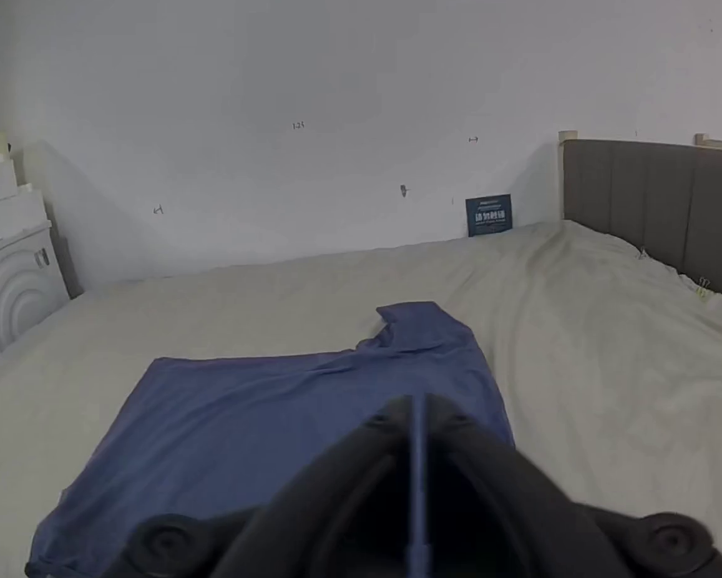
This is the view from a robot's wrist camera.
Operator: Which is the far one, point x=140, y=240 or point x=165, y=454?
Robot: point x=140, y=240
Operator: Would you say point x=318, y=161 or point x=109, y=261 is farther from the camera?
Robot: point x=109, y=261
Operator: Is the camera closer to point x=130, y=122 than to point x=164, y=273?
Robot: yes
